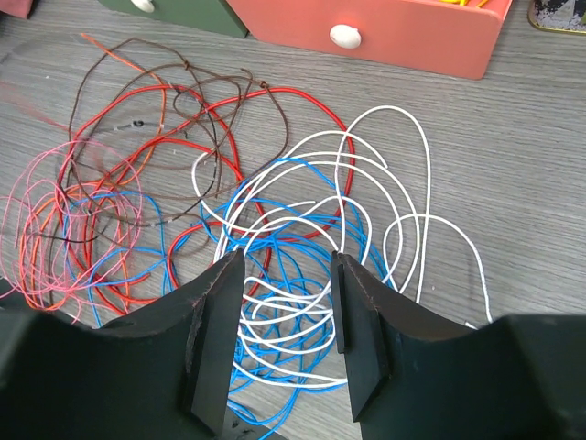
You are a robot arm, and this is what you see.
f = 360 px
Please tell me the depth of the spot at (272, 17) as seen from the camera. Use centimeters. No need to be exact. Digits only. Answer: 26
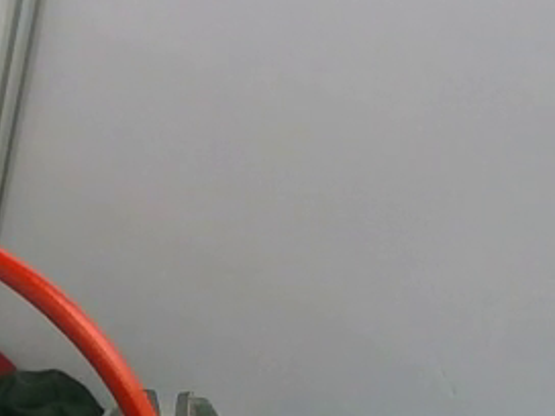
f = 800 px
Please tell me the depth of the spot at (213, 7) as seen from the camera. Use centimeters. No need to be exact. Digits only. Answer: 83
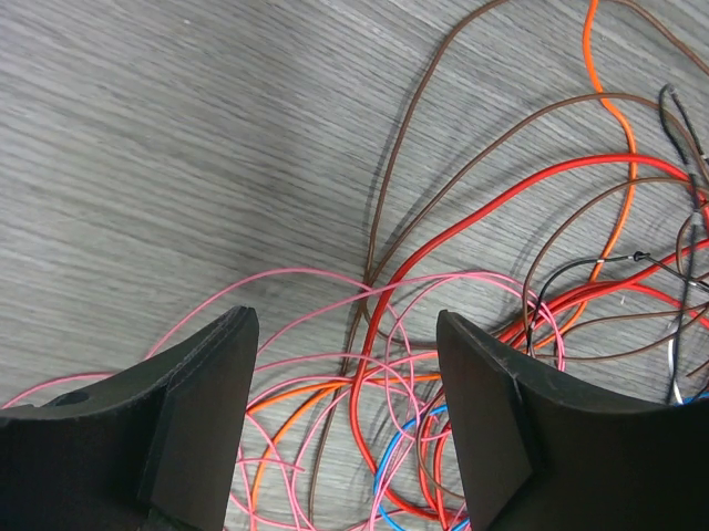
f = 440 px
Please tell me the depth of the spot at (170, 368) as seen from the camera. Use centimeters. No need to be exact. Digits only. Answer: 9
